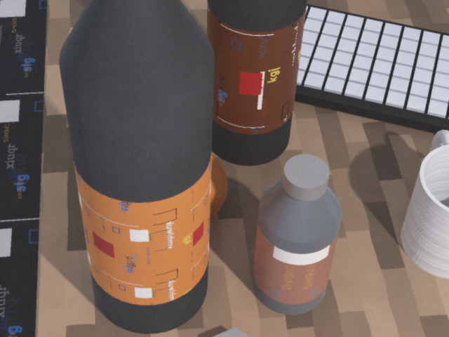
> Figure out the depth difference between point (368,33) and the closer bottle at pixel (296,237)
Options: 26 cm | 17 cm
26 cm
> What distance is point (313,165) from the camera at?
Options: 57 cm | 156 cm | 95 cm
57 cm
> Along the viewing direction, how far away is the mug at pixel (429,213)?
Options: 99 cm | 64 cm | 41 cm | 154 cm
64 cm
